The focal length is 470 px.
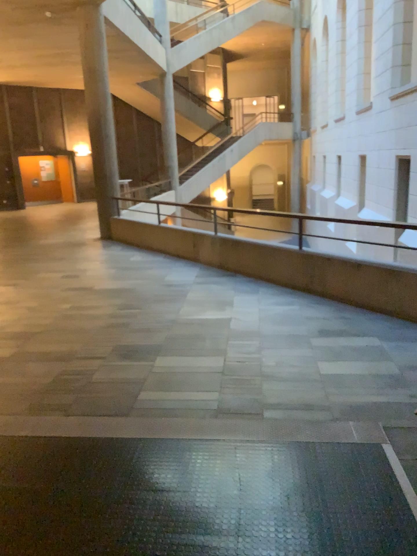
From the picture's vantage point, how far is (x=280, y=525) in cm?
208

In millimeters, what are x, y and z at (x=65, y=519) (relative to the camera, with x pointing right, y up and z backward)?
(-663, -1151, -2168)

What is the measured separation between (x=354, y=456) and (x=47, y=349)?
2864 mm

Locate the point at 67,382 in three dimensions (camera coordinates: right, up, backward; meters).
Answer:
(-1.10, -0.86, -3.64)

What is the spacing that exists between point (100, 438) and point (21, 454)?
0.45 meters

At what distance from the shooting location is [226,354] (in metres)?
4.05

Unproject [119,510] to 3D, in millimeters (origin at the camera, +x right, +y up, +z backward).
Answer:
(-418, -1132, -2211)

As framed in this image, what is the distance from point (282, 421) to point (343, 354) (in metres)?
1.21

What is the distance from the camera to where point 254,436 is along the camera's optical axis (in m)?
2.80

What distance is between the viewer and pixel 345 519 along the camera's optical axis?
2102mm

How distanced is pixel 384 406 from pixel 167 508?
1.65 m

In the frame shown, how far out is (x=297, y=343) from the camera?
4211mm

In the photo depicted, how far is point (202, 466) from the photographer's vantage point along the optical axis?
2.52 m

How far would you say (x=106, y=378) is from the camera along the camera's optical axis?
3.69 meters

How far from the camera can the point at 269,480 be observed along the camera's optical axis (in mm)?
2385

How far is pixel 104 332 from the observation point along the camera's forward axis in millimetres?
4660

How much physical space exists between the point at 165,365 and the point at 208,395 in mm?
650
